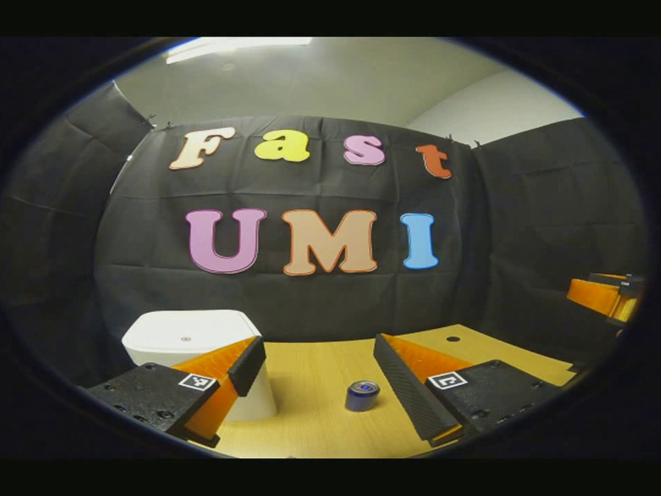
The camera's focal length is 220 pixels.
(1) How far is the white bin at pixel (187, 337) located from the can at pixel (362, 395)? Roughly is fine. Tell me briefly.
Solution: ~35cm
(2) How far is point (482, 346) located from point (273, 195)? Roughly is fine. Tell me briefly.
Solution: ~109cm
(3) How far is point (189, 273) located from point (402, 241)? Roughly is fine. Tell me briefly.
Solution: ~84cm
